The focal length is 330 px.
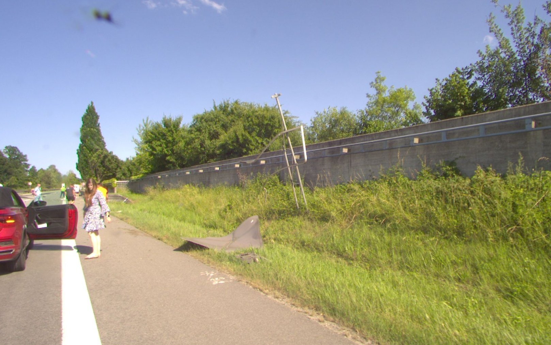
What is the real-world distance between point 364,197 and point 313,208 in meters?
1.83

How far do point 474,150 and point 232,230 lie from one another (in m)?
7.65

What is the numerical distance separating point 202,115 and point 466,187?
1976 centimetres

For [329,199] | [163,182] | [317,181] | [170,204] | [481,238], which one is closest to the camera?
[481,238]

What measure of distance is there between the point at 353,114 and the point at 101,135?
5682 centimetres

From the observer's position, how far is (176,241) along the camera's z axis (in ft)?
29.7

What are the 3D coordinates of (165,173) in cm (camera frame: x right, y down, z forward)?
(-933, 12, 2864)

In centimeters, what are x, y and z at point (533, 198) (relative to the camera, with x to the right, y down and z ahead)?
(425, 41, 540)

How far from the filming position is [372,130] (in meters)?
11.3

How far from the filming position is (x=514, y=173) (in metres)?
6.61

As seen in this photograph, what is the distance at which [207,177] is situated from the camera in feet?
67.4

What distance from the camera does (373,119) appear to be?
1217 centimetres

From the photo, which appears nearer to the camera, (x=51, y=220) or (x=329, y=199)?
(x=51, y=220)

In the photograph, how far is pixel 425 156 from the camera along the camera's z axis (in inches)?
327

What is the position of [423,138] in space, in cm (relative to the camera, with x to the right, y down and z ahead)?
(373, -82, 840)

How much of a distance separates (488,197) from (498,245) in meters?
1.00

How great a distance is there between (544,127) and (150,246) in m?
9.04

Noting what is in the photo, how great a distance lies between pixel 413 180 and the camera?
855cm

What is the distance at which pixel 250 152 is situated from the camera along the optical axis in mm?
18174

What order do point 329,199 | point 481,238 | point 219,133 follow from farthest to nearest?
1. point 219,133
2. point 329,199
3. point 481,238

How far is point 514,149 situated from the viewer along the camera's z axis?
6652 mm

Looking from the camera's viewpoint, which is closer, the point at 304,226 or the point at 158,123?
the point at 304,226

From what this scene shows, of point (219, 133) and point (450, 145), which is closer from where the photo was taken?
point (450, 145)
